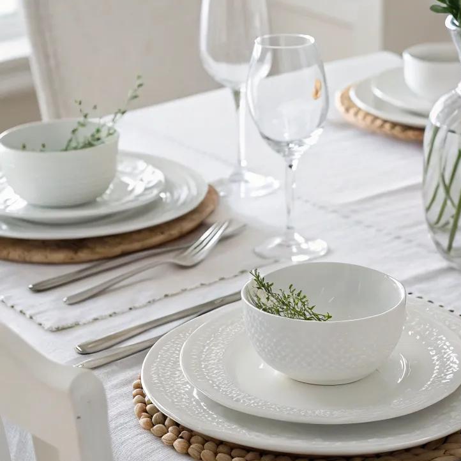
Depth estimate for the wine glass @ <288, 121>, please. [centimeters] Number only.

190

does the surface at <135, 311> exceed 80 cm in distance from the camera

Yes.

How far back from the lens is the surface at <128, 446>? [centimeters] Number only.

153

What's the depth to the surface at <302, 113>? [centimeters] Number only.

190

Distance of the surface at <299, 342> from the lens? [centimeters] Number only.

153

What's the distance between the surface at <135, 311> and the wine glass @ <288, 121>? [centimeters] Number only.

27

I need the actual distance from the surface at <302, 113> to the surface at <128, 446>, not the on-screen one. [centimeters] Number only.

49

